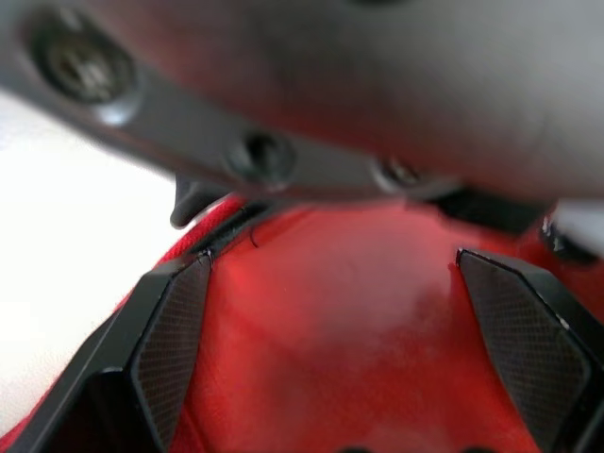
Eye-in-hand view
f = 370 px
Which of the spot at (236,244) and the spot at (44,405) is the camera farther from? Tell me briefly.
The spot at (236,244), I'd say.
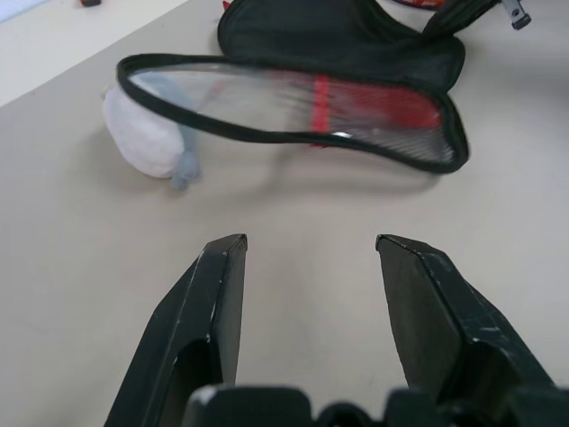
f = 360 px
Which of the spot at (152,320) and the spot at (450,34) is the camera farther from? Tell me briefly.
The spot at (450,34), I'd say.
